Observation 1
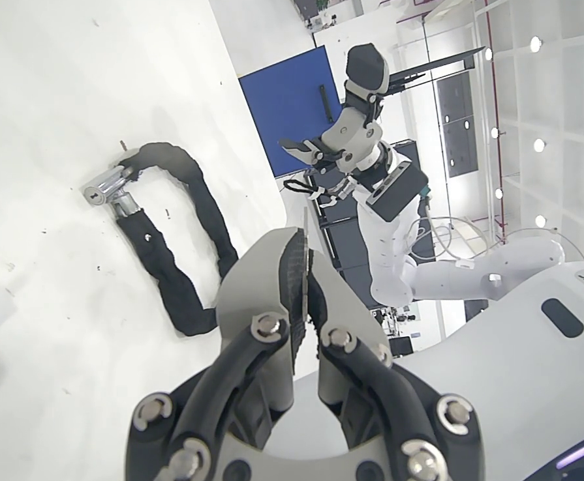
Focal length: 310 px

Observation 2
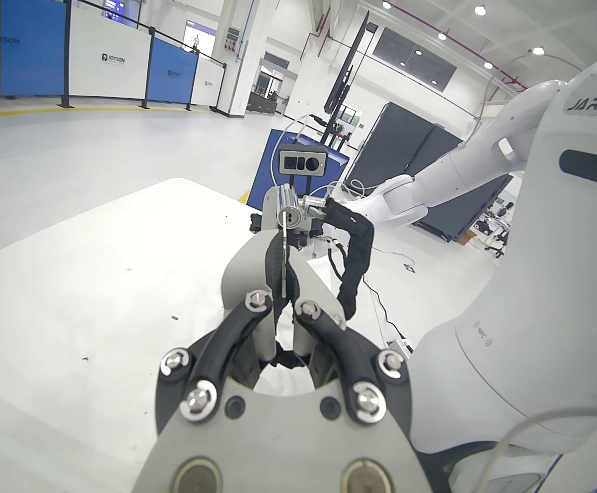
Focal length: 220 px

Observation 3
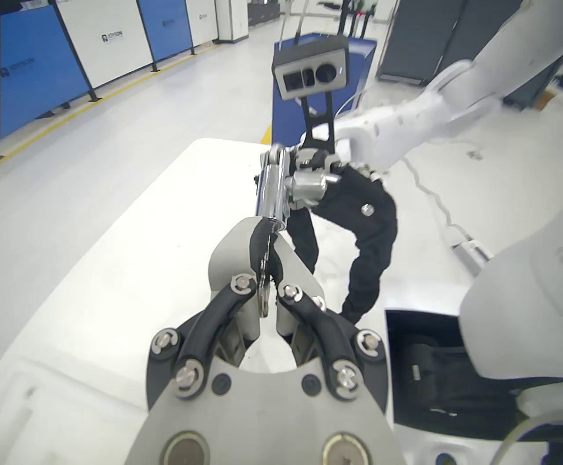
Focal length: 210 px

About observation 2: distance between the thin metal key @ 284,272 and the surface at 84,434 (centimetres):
28.9
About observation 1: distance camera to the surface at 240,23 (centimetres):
321.7
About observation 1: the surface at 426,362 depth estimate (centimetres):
44.6
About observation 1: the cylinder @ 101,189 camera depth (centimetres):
26.0
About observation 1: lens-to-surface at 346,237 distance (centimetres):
456.7
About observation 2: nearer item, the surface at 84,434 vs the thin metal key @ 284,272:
thin metal key @ 284,272
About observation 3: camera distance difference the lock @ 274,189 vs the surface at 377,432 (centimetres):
6.5
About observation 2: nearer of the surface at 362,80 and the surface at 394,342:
surface at 394,342
